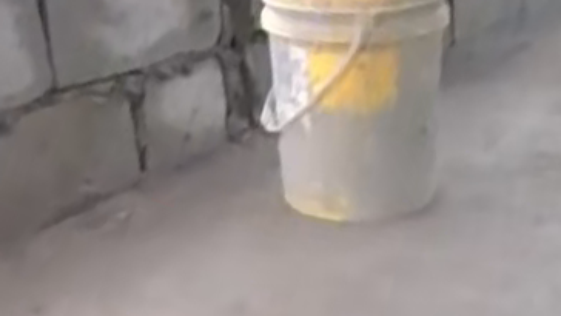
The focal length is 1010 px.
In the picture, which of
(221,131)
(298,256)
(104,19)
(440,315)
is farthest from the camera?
(221,131)

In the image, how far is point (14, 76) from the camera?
159.9 cm

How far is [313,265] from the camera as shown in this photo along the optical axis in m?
1.520

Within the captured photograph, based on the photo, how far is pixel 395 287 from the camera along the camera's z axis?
1.425 metres

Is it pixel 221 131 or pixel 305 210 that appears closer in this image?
pixel 305 210

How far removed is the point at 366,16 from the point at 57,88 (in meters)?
0.516

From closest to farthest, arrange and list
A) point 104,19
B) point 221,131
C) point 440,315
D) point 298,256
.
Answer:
point 440,315 → point 298,256 → point 104,19 → point 221,131

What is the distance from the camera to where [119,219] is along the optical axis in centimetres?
162.2

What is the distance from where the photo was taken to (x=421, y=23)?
157.4cm

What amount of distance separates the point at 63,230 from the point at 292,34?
1.571 feet

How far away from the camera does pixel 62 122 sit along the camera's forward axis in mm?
1669

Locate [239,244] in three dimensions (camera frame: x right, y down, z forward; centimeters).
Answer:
(-6.3, 13.5, 157.1)

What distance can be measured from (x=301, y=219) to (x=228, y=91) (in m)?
0.337

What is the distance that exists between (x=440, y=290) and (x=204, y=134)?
2.378 ft

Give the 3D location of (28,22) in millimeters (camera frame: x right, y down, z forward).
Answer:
(-391, -210, 1610)

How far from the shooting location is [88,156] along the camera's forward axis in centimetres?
166.5

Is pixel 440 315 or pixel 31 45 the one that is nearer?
pixel 440 315

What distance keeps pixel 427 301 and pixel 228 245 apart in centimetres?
34.3

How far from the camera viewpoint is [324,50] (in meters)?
1.560

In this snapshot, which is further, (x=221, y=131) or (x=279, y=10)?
(x=221, y=131)

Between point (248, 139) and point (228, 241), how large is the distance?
14.79 inches

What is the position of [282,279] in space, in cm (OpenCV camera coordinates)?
(0.4, 18.7, 153.7)

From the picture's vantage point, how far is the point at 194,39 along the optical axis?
6.304 feet
